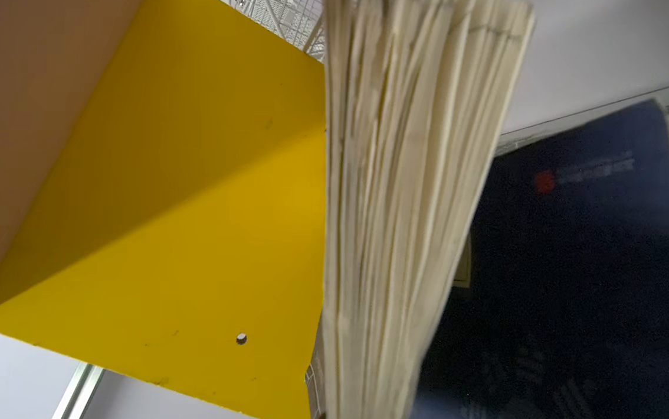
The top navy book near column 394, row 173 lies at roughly 73 mm from the camera.
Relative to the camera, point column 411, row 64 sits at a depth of 72 mm.
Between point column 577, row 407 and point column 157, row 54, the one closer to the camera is point column 577, row 407.
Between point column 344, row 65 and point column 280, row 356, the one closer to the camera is point column 344, row 65.
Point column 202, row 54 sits 235 mm from the camera.
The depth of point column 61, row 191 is 212 mm.
